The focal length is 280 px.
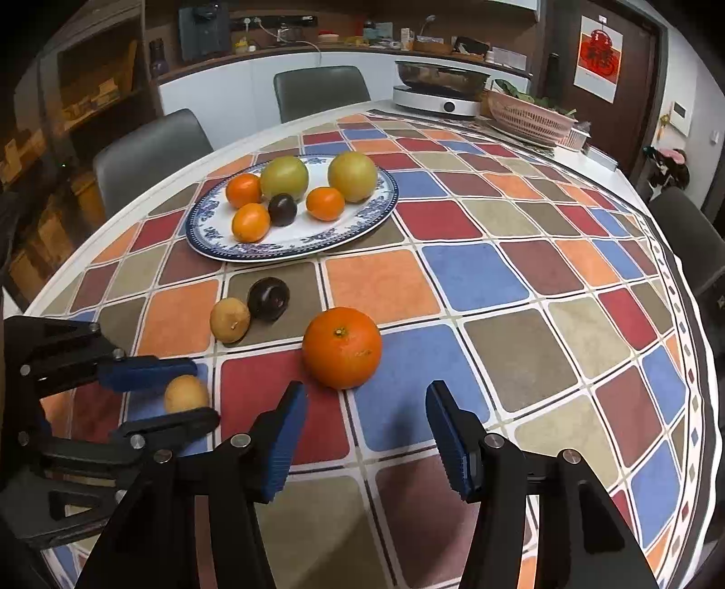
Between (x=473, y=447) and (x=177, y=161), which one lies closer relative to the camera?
(x=473, y=447)

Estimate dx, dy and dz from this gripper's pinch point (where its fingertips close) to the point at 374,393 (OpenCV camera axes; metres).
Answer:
(0.003, 0.006, 0.014)

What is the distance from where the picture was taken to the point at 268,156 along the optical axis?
368 mm

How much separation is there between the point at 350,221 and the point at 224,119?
3.294 feet

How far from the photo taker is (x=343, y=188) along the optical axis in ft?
0.765

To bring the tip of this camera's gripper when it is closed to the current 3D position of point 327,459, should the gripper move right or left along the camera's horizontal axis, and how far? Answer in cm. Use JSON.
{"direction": "left", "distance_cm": 2.0}

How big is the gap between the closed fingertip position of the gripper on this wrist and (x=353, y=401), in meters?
0.017

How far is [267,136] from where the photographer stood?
1.481 ft

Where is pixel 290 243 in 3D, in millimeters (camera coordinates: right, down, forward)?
(-59, -53, 206)

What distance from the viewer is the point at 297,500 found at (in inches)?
4.20

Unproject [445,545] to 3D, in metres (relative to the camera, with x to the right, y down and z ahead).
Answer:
(0.036, 0.108, 0.092)

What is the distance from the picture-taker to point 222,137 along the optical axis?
808 millimetres

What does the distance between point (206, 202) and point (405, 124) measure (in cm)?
44.3

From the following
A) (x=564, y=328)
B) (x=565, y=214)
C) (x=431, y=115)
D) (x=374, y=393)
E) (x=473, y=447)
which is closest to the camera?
(x=473, y=447)

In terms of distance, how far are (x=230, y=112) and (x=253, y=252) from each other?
101.5cm

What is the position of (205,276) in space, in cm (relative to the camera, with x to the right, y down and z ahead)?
(-13.2, -2.9, 19.9)

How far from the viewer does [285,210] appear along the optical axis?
223mm

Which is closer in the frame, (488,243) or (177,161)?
(488,243)

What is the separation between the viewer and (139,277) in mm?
203

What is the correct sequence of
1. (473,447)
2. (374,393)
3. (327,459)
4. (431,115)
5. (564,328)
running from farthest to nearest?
(431,115), (564,328), (374,393), (327,459), (473,447)

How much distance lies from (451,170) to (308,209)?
8.49 inches

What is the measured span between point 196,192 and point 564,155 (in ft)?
2.671

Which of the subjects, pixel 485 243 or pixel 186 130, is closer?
pixel 485 243

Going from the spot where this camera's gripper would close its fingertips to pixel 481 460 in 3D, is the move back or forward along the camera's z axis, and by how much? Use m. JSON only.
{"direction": "back", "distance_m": 0.059}

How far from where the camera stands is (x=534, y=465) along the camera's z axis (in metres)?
0.067

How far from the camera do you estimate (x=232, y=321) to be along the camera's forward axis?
148 mm
